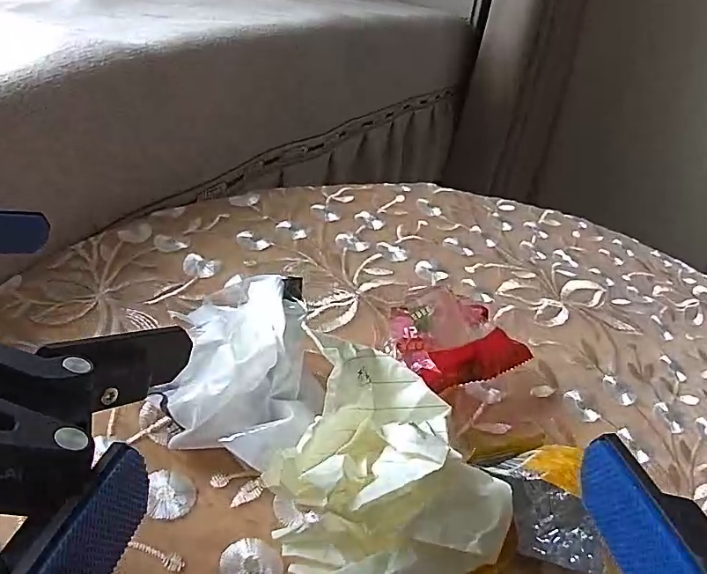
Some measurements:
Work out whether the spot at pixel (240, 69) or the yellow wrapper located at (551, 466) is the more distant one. The spot at pixel (240, 69).
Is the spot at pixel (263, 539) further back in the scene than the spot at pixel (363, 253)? No.
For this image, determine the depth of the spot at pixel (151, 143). Approx. 14.8 inches.
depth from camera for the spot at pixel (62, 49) Approx. 12.4 inches.
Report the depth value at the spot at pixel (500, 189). Approx. 42.8 inches.
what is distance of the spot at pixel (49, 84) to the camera Approx. 11.1 inches.
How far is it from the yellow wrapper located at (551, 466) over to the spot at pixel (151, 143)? Approx. 13.5 inches.
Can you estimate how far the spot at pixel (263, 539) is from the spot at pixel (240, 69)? Approx. 15.2 inches.
